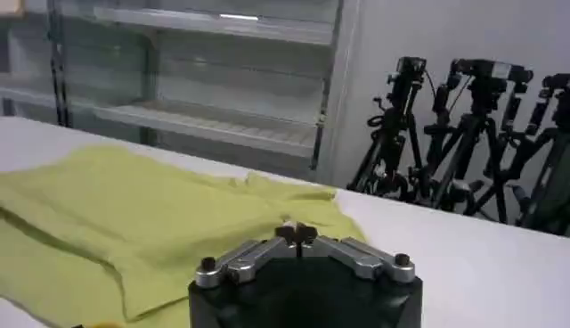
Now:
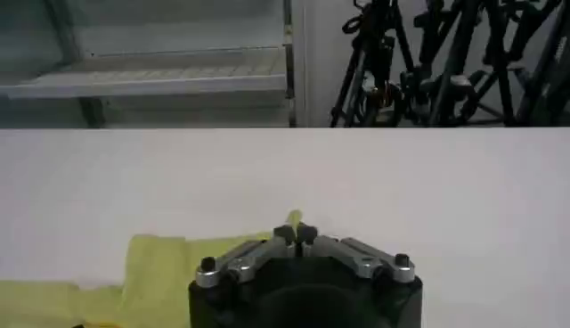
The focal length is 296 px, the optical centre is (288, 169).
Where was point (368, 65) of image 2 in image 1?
[382, 154]
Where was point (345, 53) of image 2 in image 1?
[366, 142]
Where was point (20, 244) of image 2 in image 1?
[126, 205]
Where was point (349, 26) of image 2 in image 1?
[373, 121]
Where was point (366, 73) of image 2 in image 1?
[381, 161]
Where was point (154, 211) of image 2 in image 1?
[208, 207]
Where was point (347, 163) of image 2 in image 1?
[339, 211]
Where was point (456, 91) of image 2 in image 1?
[456, 193]
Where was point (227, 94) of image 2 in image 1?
[260, 152]
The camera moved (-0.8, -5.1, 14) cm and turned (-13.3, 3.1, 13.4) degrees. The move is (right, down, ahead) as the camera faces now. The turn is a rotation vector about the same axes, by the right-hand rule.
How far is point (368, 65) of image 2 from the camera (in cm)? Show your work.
Match in image 1: (382, 154)
Lens distortion: small
Corrected for the turn = (382, 154) rotated by (13.3, -3.1, -13.4) degrees = (354, 64)
Disparity in x = 354 - 368 = -14 px
Pixels from centre = 354 - 288 = 66 px
Depth = (focal length * move right - pixels from centre * move ahead) / disparity = (296 * (-0.8) - 66 * 14) / (-14) = (-236.8 - 924) / (-14) = -1160.8 / (-14) = 82.9 cm
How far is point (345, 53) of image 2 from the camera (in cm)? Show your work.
Match in image 1: (366, 142)
Lens distortion: small
Corrected for the turn = (366, 142) rotated by (13.3, -3.1, -13.4) degrees = (336, 55)
Disparity in x = 336 - 345 = -9 px, too small to triangulate
Depth: about 118.5 cm
